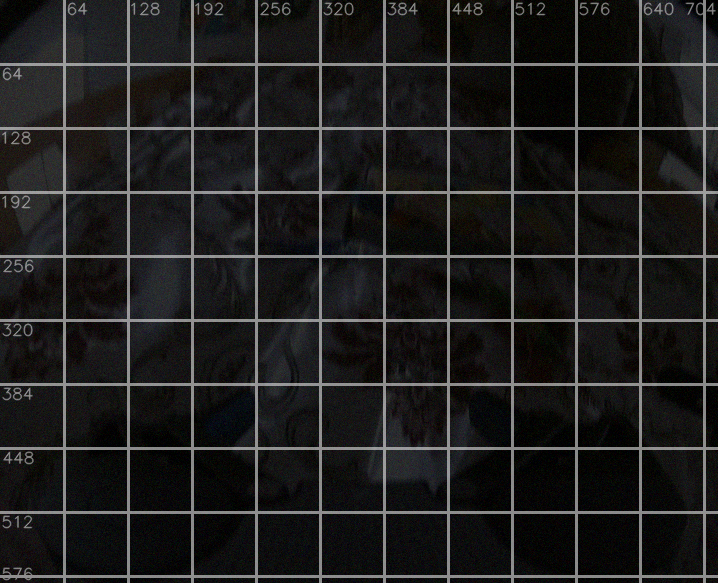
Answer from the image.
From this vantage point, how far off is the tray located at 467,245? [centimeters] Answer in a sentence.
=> Along the camera's viewing axis, the tray located at 467,245 is 41.7 cm out.
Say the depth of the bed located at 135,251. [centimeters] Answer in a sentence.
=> In camera coordinates, the bed located at 135,251 has a depth of 25.0 cm.
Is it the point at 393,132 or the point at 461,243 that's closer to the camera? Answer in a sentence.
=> Looking at the point at 393,132 and the point at 461,243, what sits nearer the lens is the point at 461,243.
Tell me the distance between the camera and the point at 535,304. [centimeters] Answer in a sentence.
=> The point at 535,304 is at a depth of 36.7 cm.
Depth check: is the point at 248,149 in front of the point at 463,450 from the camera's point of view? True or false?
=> False
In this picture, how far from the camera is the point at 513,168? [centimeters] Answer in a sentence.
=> From the lens, the point at 513,168 is about 64.1 cm away.
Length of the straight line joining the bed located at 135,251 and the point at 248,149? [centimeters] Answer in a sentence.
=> distance from the bed located at 135,251 to the point at 248,149 is roughly 36.7 cm
